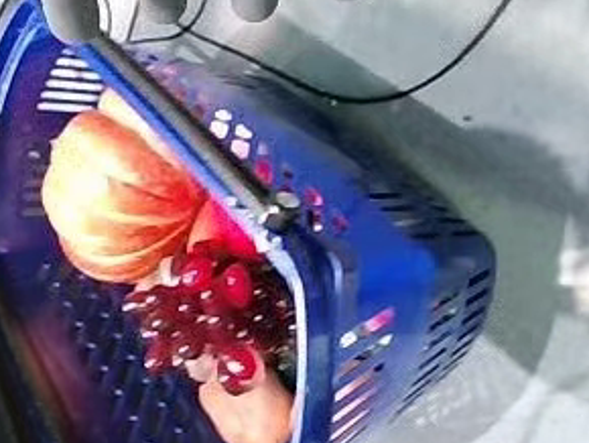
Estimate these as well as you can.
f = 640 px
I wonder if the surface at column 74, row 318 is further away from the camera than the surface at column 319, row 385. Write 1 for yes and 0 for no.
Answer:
1
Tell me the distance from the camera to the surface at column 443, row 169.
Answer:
Around 25.7 inches
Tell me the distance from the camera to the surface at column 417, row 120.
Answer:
Around 26.1 inches
